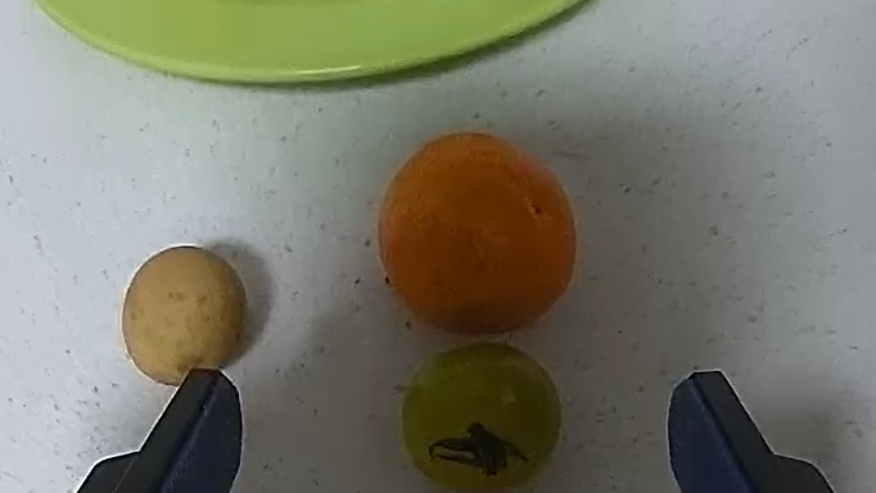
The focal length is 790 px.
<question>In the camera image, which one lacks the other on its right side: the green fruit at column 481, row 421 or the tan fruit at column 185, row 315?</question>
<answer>the green fruit</answer>
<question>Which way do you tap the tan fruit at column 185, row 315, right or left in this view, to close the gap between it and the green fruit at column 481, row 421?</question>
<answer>right</answer>
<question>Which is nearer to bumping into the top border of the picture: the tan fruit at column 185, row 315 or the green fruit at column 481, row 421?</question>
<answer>the tan fruit</answer>
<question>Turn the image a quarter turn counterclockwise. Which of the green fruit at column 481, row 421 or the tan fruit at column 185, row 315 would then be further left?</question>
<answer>the tan fruit</answer>
